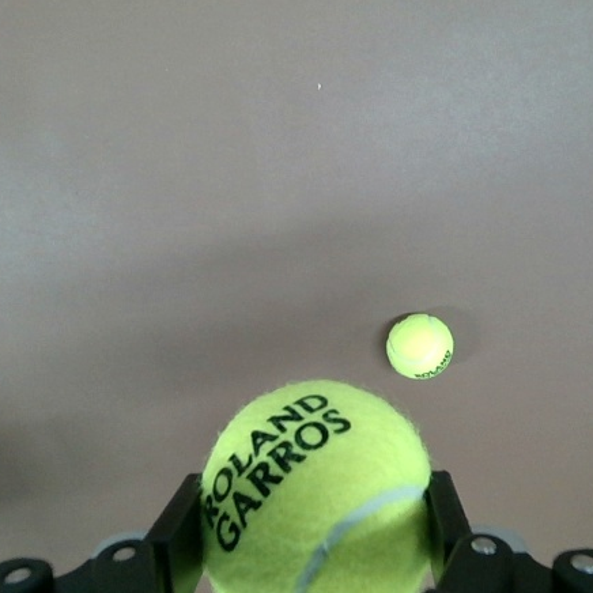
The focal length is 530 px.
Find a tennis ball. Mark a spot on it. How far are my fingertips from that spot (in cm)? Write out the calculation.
Where the fingertips would meet: at (318, 493), depth ≈ 16.4 cm
Tennis ball: at (317, 472), depth ≈ 12.1 cm
Ahead = object depth − fingertip depth = 12.1 − 16.4 = -4.3 cm
Right of the fingertips ≈ 0.3 cm
Down from the fingertips ≈ -2.0 cm
Total distance = √(ahead² + right² + down²) = √((-4.3)² + 0.3² + (-2.0)²) = 4.8 cm
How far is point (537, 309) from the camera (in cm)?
56.2
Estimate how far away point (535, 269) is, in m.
0.552
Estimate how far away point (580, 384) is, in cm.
57.9
